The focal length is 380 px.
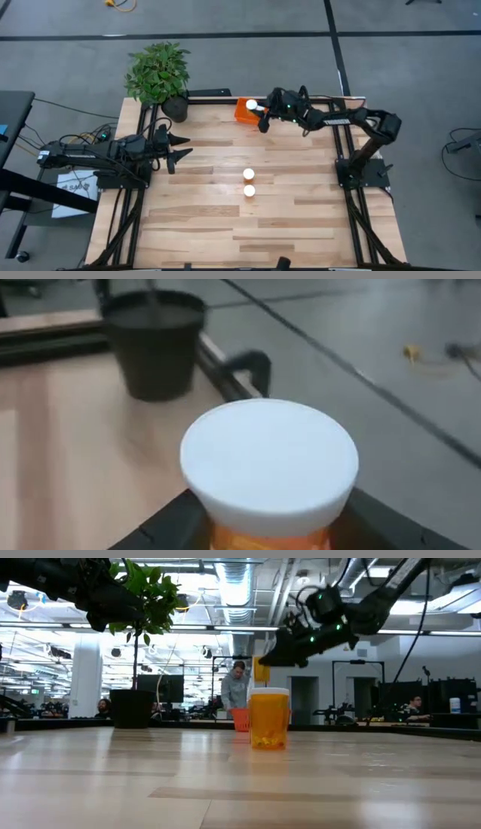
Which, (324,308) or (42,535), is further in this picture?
(324,308)

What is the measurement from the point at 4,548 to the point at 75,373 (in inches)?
10.35

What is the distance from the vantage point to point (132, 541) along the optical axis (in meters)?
0.068

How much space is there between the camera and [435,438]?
1821 millimetres

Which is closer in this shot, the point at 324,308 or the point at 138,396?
the point at 138,396

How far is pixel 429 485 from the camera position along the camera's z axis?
1564 millimetres

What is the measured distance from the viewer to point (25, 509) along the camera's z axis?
1.001 ft

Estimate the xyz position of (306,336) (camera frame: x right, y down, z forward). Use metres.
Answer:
(0.457, -0.542, 2.703)

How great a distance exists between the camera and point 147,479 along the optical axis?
0.341m

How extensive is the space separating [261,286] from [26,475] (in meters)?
3.449

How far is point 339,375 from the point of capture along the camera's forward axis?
7.473 feet

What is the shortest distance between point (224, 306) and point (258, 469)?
3119 millimetres

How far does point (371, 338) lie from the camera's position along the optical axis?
2734mm

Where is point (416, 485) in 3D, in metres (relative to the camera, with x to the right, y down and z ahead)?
(0.718, 0.291, 1.560)

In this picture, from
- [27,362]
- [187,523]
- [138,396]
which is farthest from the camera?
[27,362]

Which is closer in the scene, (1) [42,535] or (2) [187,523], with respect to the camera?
(2) [187,523]

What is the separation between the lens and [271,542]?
8.6 centimetres

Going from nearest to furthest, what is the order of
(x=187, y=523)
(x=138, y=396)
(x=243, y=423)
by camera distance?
1. (x=187, y=523)
2. (x=243, y=423)
3. (x=138, y=396)

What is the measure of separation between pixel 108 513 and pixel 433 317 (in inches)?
133.47

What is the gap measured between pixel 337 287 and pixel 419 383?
1686mm

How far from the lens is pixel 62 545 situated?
11.04 inches

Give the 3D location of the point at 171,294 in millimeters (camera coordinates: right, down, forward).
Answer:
(-83, -141, 458)
